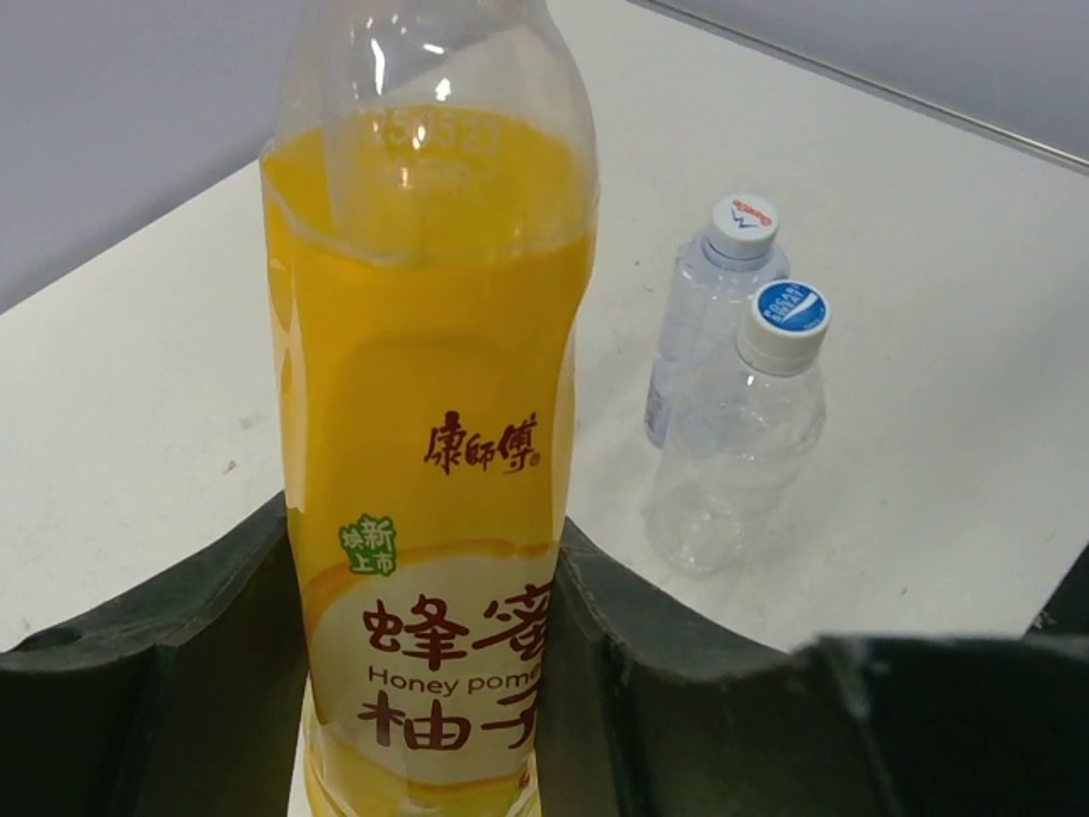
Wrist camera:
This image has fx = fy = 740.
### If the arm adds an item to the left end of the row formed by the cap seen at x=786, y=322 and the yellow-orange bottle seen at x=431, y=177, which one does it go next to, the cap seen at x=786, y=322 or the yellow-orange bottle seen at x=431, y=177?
The yellow-orange bottle.

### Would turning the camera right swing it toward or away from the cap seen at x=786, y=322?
Toward.

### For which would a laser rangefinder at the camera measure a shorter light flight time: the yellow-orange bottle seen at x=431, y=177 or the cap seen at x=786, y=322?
The yellow-orange bottle.

